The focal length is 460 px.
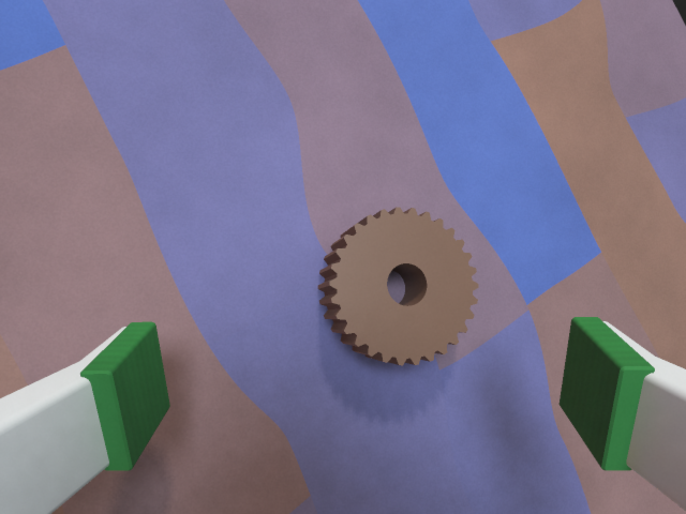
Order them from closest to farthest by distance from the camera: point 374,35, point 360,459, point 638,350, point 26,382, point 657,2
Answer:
1. point 638,350
2. point 26,382
3. point 360,459
4. point 374,35
5. point 657,2

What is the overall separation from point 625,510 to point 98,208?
8.75 inches

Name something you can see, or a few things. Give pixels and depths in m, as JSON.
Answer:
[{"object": "gear", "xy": [423, 278], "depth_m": 0.152}]

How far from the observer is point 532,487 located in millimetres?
171

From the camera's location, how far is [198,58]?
0.528 feet

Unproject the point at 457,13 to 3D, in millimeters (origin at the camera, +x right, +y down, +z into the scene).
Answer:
(47, -100, 190)

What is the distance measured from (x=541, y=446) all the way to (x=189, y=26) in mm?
200

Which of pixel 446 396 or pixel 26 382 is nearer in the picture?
pixel 26 382

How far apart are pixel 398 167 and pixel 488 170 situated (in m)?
0.038

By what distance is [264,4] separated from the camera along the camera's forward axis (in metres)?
0.170

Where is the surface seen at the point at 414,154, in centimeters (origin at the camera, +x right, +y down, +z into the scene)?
(2.7, -3.9, 17.7)

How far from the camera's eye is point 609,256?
0.193 meters

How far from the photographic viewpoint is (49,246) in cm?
14.2

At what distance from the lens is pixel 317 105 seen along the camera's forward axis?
0.170m

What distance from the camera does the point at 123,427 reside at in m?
0.099

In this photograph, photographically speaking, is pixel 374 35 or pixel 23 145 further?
pixel 374 35

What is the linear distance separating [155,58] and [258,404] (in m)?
0.122

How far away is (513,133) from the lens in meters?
0.189
